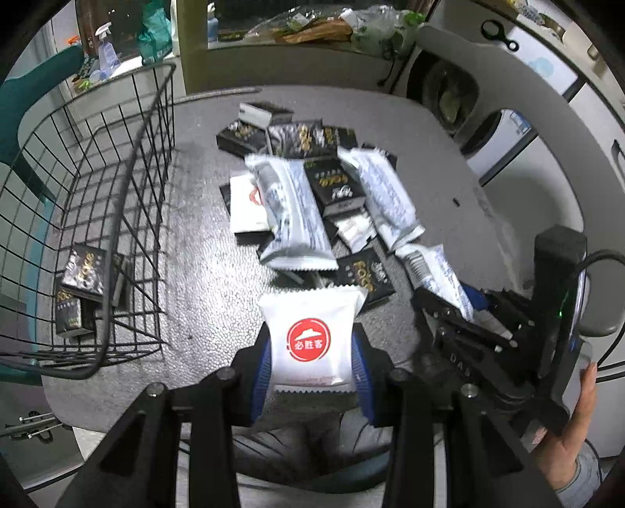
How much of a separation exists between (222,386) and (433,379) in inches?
8.44

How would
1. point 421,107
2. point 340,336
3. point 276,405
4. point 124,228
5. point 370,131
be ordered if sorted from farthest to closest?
point 421,107
point 370,131
point 124,228
point 276,405
point 340,336

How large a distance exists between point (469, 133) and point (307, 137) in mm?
408

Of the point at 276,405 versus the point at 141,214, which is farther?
the point at 141,214

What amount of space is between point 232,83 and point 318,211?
0.833 m

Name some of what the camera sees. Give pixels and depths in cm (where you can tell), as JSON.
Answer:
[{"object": "wire basket", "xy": [84, 274]}, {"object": "silver wrappers", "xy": [297, 211], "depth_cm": 17.2}]

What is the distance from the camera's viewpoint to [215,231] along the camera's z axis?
21.5 centimetres

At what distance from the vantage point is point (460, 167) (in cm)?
32.8

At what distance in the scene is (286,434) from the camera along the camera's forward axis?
1.643ft

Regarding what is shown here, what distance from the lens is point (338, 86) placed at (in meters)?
0.781

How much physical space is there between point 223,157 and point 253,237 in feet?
0.376

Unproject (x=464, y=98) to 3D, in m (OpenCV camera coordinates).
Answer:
(0.542, -0.588, 0.559)

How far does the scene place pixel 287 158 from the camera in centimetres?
22.3

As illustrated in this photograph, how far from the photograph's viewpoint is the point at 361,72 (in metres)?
0.725

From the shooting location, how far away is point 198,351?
176mm

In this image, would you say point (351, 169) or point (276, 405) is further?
point (351, 169)

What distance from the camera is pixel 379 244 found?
24.1 cm

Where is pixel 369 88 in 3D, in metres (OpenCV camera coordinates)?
(0.253, -0.762, 0.802)
